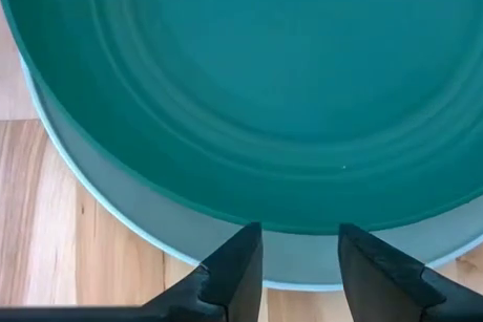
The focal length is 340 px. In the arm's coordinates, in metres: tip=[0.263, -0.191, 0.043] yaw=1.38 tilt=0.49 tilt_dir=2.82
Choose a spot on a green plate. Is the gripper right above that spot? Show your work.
Green plate: at (308, 106)
Spot straight below the gripper: (292, 234)
Error right in the image ≈ 0.011 m
Error up in the image ≈ 0.060 m
Image right, in the arm's axes = (cos(yaw), sin(yaw)) = (cos(1.38), sin(1.38)) = (0.190, 0.982)
Image up, in the arm's axes = (-sin(yaw), cos(yaw)) = (-0.982, 0.190)
Move = error right × image right + error up × image up = 0.011 × (0.190, 0.982) + 0.060 × (-0.982, 0.190) = (-0.057, 0.022) m
Goal = tip + move = (0.263, -0.191) + (-0.057, 0.022) = (0.206, -0.169) m
Length of the move = √((-0.057)² + 0.022²) = 0.061 m
Lined up (within 0.02 m)? 0.061 ≥ 0.02, so no
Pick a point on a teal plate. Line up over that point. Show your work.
Teal plate: at (182, 231)
Spot straight below the gripper: (292, 234)
Error right in the image ≈ -0.046 m
Error up in the image ≈ 0.001 m
Image right, in the arm's axes = (cos(yaw), sin(yaw)) = (cos(1.38), sin(1.38)) = (0.190, 0.982)
Image up, in the arm's axes = (-sin(yaw), cos(yaw)) = (-0.982, 0.190)
Move = error right × image right + error up × image up = -0.046 × (0.190, 0.982) + 0.001 × (-0.982, 0.190) = (-0.010, -0.045) m
Goal = tip + move = (0.263, -0.191) + (-0.010, -0.045) = (0.253, -0.236) m
Length of the move = √((-0.010)² + (-0.045)²) = 0.046 m
Lined up to begin with (within 0.02 m)? 0.046 ≥ 0.02, so no
